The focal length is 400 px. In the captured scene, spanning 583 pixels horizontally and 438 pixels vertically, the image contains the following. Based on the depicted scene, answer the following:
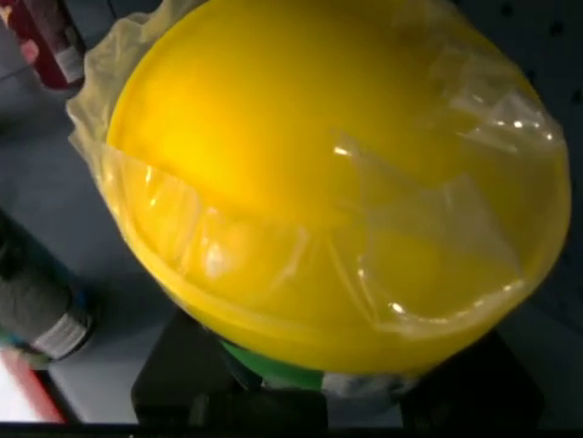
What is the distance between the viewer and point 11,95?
1.463ft

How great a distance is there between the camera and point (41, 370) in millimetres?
279

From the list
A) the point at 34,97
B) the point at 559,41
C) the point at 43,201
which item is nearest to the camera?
the point at 559,41

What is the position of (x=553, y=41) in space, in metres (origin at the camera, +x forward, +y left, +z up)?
(0.196, -0.127, 0.086)

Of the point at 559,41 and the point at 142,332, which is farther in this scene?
the point at 142,332

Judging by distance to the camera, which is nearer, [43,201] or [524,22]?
[524,22]

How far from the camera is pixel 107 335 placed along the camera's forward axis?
291mm

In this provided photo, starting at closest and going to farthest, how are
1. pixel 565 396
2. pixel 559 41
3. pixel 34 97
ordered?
1. pixel 559 41
2. pixel 565 396
3. pixel 34 97

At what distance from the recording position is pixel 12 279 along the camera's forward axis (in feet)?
0.68

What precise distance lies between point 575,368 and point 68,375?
13.90 inches

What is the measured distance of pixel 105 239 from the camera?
1.109ft

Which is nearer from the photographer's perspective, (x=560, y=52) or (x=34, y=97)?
(x=560, y=52)

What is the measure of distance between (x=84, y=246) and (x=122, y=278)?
50mm

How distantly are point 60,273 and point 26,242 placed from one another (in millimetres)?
43

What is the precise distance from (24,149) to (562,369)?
509 millimetres

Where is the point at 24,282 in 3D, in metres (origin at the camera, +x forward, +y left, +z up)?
(0.216, 0.148, -0.036)

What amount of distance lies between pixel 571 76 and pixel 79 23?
1.680ft

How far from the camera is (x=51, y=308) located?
0.24 meters

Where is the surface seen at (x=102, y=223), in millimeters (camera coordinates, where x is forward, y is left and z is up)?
(347, 168, -4)

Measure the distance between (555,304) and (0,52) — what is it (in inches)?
26.21

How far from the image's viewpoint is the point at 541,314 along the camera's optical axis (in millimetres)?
301

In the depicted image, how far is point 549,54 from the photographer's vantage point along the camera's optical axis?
0.658 feet

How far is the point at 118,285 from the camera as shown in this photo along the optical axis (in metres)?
0.31
